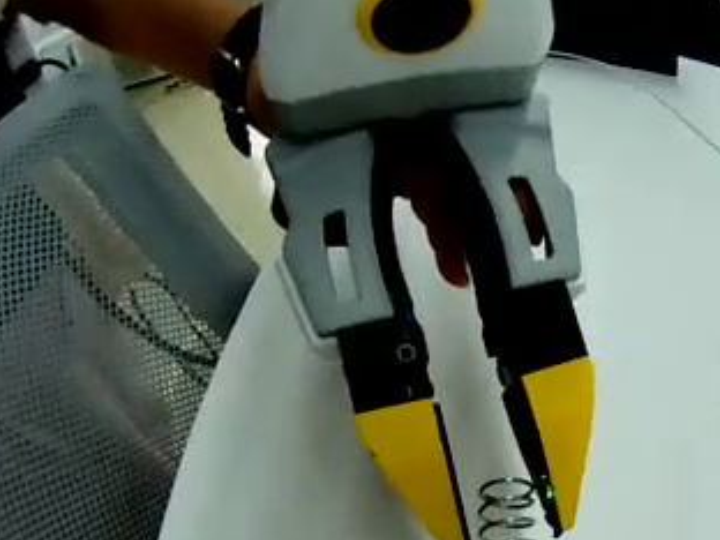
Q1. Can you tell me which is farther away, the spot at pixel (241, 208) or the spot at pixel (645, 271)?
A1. The spot at pixel (241, 208).

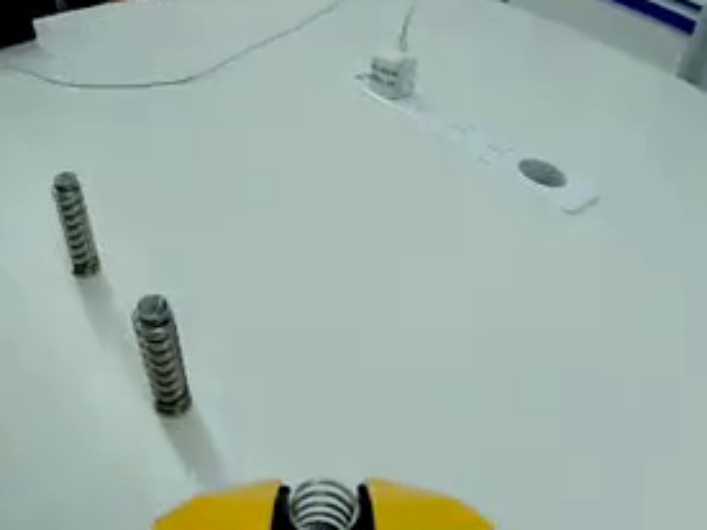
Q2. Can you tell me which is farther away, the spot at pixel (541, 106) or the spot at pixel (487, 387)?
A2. The spot at pixel (541, 106).

